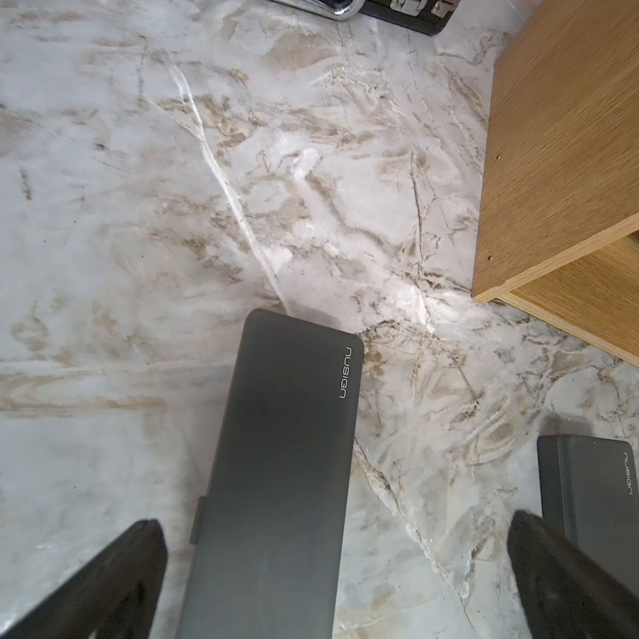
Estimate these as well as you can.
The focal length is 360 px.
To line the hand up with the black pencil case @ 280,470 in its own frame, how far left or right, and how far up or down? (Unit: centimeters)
left 2.7 cm, down 4.5 cm
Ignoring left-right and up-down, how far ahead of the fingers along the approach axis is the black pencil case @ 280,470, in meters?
0.063 m
